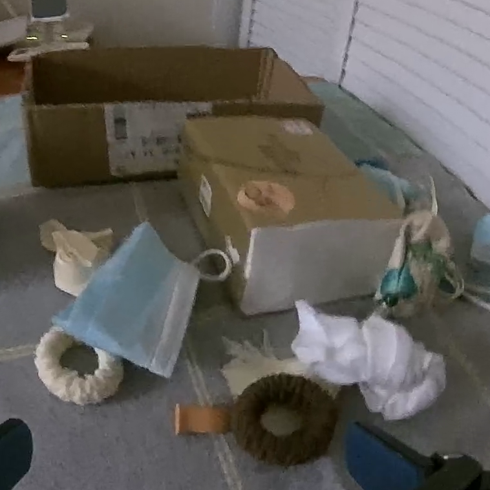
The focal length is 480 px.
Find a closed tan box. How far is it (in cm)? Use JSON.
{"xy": [286, 206], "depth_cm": 23.4}
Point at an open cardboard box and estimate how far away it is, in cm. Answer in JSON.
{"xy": [157, 112], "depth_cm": 31.2}
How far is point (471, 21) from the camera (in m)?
0.341
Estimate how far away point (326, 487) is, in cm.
19.5
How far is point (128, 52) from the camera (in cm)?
39.4
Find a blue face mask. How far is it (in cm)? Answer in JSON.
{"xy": [134, 303], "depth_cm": 22.2}
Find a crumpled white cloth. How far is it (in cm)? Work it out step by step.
Position in the image: (373, 358)
Endpoints: (346, 385), (386, 319)
Span in the image = sqrt((386 - 346)^2 + (385 - 319)^2) = 77 px
True span: about 3.4 cm
Depth = focal length * true span / span in the image = 480 * 3.4 / 77 = 21.2 cm
